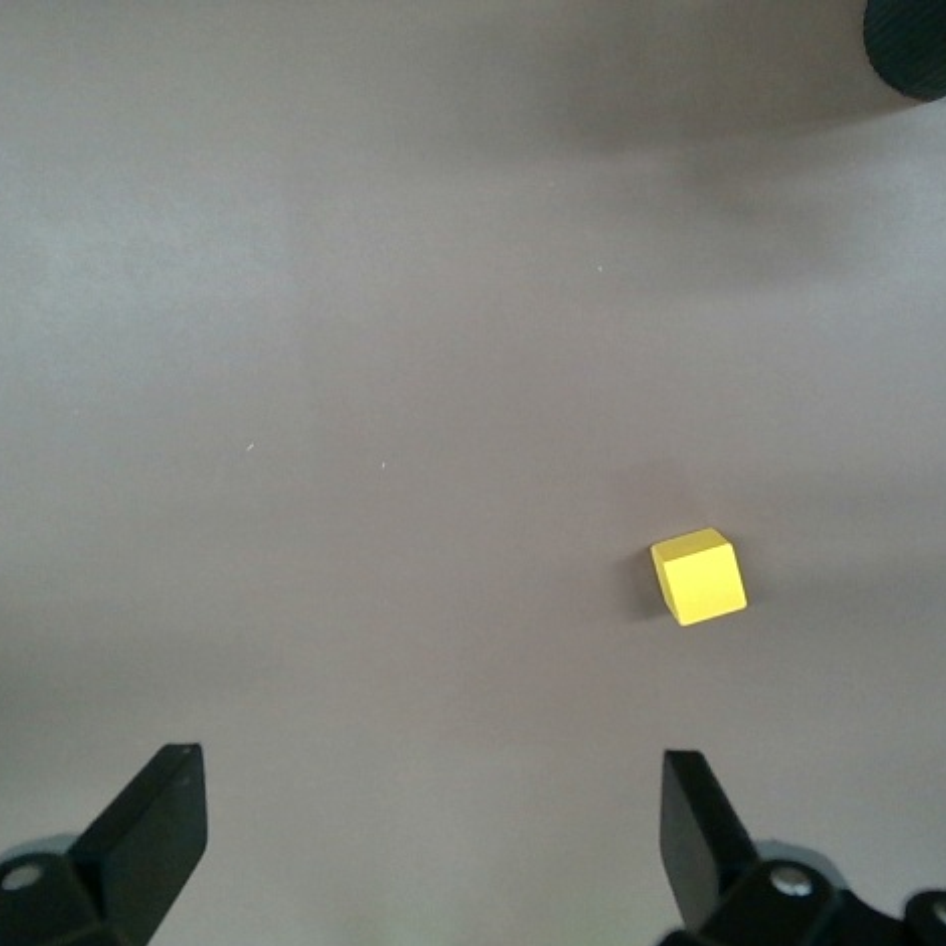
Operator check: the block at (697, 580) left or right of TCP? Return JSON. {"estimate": "right"}
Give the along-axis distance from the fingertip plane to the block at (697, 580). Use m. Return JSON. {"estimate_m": 0.378}
